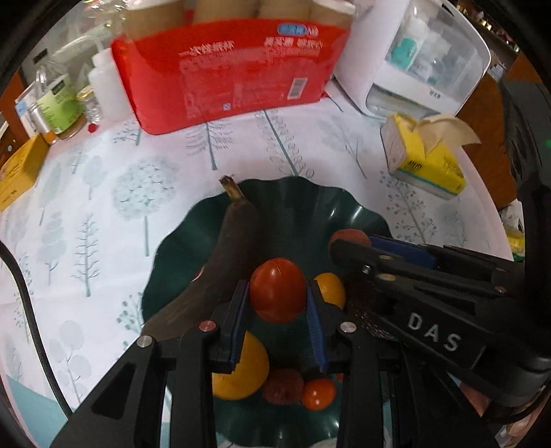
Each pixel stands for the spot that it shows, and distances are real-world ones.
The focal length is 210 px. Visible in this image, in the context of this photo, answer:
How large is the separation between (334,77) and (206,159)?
330 millimetres

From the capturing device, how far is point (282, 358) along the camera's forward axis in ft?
0.488

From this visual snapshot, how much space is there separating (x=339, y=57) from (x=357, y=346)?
32.5 cm

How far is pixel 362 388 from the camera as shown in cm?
4.4

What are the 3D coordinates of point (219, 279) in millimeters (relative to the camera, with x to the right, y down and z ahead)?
(-37, 31, 139)

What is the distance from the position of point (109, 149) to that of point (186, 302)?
0.250m

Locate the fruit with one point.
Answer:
(350, 238)

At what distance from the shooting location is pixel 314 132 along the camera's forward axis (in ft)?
0.844

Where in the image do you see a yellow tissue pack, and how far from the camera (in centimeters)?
[424, 155], 20.9 centimeters

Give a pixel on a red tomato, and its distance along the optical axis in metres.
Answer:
(277, 289), 0.097 metres

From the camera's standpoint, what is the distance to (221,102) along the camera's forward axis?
0.217 metres

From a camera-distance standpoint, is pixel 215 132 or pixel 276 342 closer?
pixel 276 342

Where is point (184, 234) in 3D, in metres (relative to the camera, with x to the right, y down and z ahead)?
(-0.072, 0.001, 0.159)

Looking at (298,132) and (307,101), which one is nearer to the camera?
(298,132)

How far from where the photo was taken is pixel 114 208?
0.181 meters

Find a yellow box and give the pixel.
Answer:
[21,169]

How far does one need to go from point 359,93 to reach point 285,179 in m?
0.226

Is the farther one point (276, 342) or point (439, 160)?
point (439, 160)

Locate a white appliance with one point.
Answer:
[430,59]

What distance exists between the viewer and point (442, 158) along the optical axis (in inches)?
8.16

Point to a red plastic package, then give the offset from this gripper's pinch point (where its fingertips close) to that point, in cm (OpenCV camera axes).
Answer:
(227, 69), offset (-4.9, -20.9, 4.1)

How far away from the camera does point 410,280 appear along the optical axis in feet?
0.227

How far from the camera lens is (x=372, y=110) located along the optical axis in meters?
0.288
